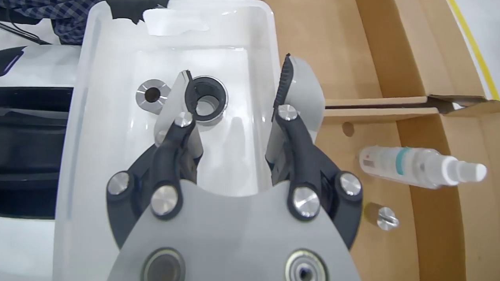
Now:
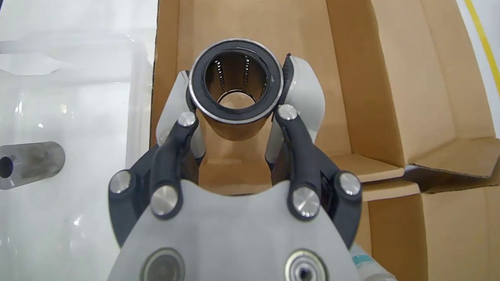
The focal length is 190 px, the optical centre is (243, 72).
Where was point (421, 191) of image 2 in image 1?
[439, 112]
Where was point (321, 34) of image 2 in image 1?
[353, 22]
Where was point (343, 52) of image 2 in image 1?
[372, 33]
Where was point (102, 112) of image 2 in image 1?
[204, 68]
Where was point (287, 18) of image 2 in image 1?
[330, 10]
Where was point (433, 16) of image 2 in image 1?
[431, 15]
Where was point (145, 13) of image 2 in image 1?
[228, 2]
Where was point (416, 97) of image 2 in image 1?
[426, 59]
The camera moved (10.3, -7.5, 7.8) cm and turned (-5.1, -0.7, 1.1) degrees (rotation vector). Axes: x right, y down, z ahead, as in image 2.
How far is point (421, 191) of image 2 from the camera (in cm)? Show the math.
Match in image 1: (439, 112)
Lens distortion: too large to triangulate
Depth by eye ≈ 15.0 cm
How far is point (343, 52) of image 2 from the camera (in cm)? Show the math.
Match in image 1: (372, 33)
Lens distortion: too large to triangulate
Depth by eye ≈ 22.9 cm
